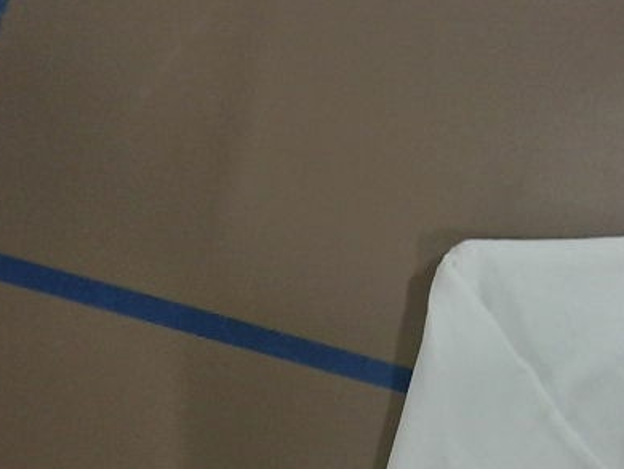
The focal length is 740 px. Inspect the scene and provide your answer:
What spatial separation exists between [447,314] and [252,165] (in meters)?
0.10

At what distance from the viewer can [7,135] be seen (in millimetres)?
298

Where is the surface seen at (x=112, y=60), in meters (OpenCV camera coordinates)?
(-0.079, -0.069, 0.307)

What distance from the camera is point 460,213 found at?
1.013 ft

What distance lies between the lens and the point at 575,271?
0.30 meters

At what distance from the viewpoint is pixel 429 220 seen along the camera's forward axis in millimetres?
307

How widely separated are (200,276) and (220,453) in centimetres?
6.9

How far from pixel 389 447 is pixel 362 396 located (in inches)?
0.90

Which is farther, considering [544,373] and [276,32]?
[276,32]

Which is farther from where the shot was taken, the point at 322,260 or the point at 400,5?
the point at 400,5

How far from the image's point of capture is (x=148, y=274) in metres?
0.29

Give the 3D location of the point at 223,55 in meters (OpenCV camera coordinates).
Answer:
(-0.036, -0.073, 0.312)

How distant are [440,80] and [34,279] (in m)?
0.18

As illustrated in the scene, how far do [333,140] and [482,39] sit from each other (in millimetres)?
80

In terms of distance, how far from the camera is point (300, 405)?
28.8 cm

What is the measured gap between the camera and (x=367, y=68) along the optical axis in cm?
31.6

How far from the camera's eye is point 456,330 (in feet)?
0.97

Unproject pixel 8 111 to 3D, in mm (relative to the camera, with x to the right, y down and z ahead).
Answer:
(-117, -47, 300)

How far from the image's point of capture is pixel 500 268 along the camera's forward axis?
30.1cm

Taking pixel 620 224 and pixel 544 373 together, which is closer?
pixel 544 373

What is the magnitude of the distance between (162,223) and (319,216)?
0.06 metres
